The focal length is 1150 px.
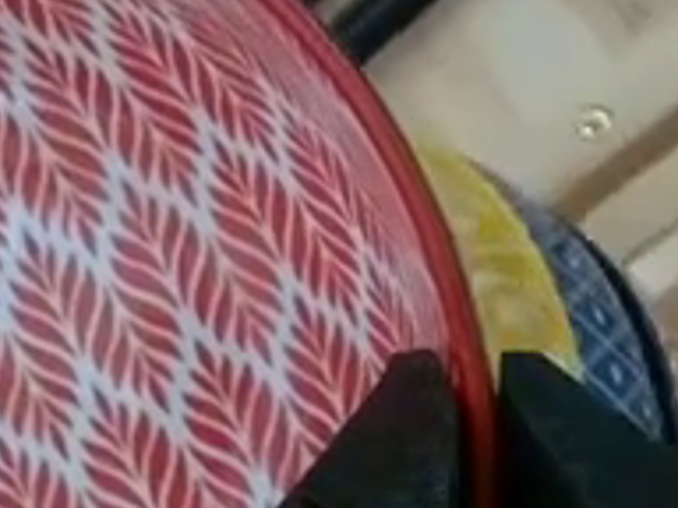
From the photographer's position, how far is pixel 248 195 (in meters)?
0.136

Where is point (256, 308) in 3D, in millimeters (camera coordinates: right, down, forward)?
(-10, 7, 139)

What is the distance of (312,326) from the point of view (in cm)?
13.5

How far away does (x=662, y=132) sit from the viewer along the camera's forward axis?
26.3 centimetres

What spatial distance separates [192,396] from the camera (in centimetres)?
14.5

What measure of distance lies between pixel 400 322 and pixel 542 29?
41.0 centimetres

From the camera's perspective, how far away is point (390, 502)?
0.243 ft

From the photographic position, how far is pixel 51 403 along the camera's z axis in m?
0.152

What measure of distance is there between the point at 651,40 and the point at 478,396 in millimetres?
199

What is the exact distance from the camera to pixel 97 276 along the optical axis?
0.483 feet

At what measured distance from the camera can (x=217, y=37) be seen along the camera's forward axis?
12.7cm

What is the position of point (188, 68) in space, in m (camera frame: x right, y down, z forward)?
(-0.017, -0.021, 0.132)
